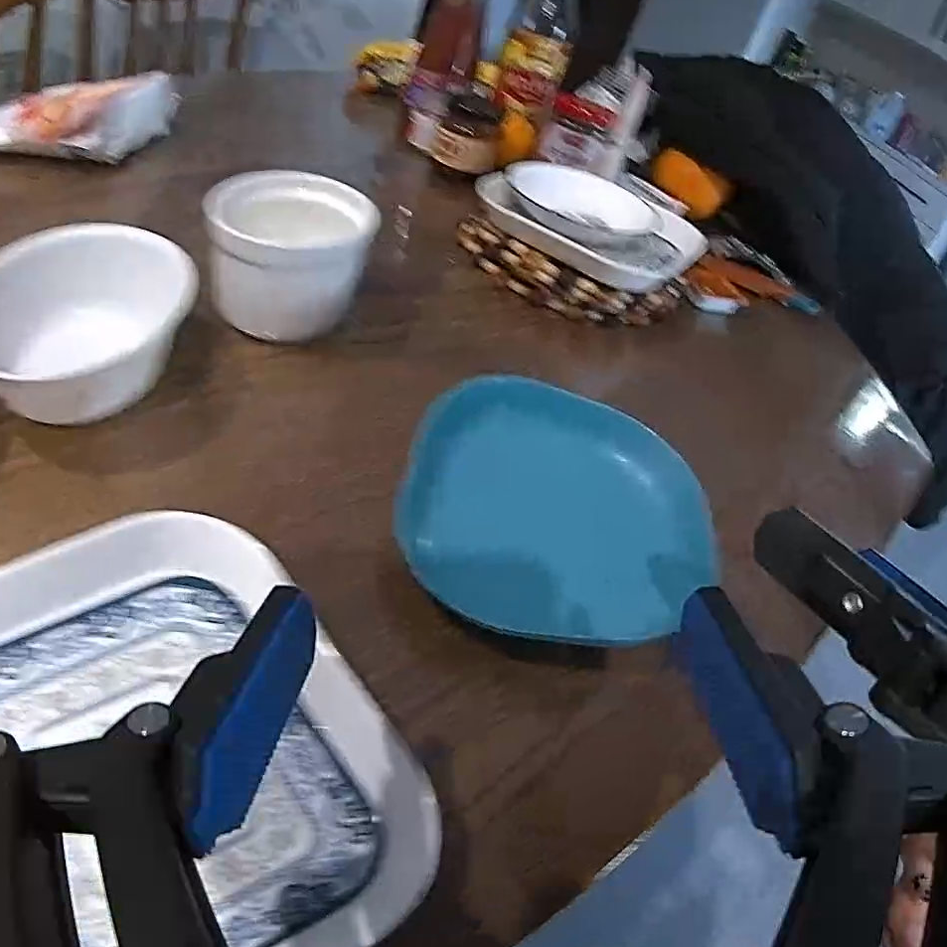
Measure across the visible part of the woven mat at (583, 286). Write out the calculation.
Physical span ≈ 15.4 cm
Edges: (459, 246), (666, 313)
Span in the image = √((666 - 459)² + (313 - 246)²) = 218 px
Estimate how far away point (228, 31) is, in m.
1.097
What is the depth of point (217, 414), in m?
0.249
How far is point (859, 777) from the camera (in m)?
0.061
